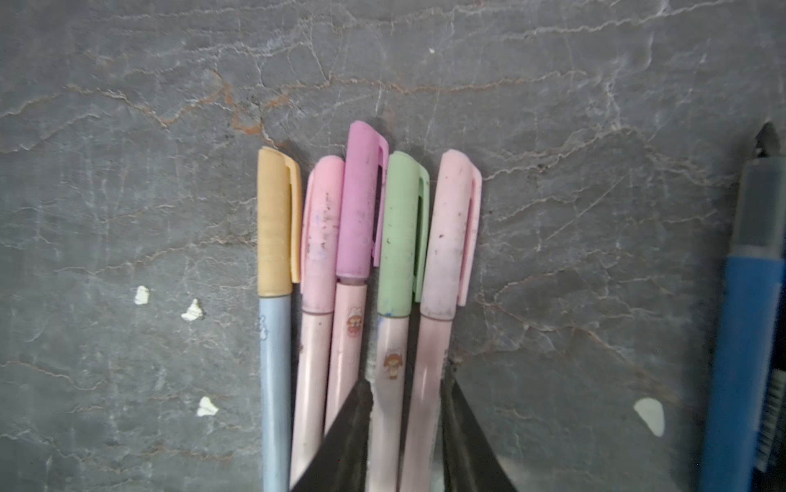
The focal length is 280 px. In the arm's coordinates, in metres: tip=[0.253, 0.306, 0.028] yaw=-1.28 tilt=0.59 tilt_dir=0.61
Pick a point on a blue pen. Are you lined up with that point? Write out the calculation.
Blue pen: at (279, 203)
Spot straight below the gripper: (405, 383)
Offset right in the image ≈ -0.050 m
Offset up in the image ≈ 0.065 m
Image right, in the arm's axes = (cos(yaw), sin(yaw)) = (cos(-1.28), sin(-1.28)) = (0.287, -0.958)
Image up, in the arm's axes = (-sin(yaw), cos(yaw)) = (0.958, 0.287)
Move = offset right * image right + offset up * image up = -0.050 * (0.287, -0.958) + 0.065 * (0.958, 0.287) = (0.048, 0.067) m
Goal = tip + move = (0.253, 0.306) + (0.048, 0.067) = (0.301, 0.373) m
Distance to move = sqrt(0.048^2 + 0.067^2) = 0.082 m
Lined up (within 0.02 m)? 0.082 >= 0.02, so no
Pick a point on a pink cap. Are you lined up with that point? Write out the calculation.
Pink cap: at (457, 199)
Spot straight below the gripper: (405, 383)
Offset right in the image ≈ 0.020 m
Offset up in the image ≈ 0.064 m
Image right, in the arm's axes = (cos(yaw), sin(yaw)) = (cos(-1.28), sin(-1.28)) = (0.287, -0.958)
Image up, in the arm's axes = (-sin(yaw), cos(yaw)) = (0.958, 0.287)
Move = offset right * image right + offset up * image up = 0.020 * (0.287, -0.958) + 0.064 * (0.958, 0.287) = (0.067, -0.001) m
Goal = tip + move = (0.253, 0.306) + (0.067, -0.001) = (0.320, 0.305) m
Distance to move = sqrt(0.067^2 + (-0.001)^2) = 0.067 m
Lined up (within 0.02 m)? 0.067 >= 0.02, so no
